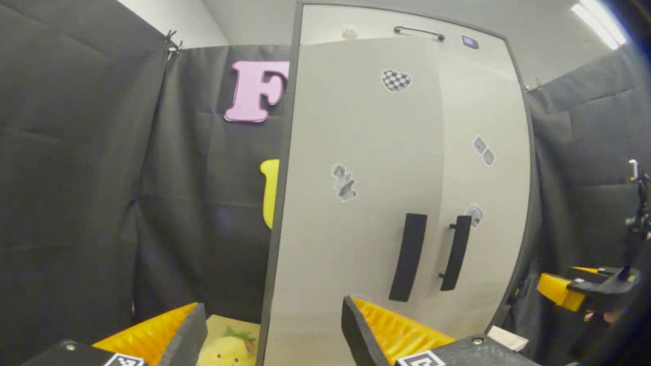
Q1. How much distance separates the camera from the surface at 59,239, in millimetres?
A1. The camera is 468 mm from the surface at 59,239.

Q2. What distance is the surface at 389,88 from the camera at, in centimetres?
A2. 40.2 cm, roughly.

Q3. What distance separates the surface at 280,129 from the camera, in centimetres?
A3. 103.6 cm.

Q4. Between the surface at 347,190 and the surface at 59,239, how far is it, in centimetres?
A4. It comes to 85.8 cm.

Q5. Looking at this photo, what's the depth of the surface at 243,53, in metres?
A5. The depth is 1.077 m.

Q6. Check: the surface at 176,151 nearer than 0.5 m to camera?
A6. No.

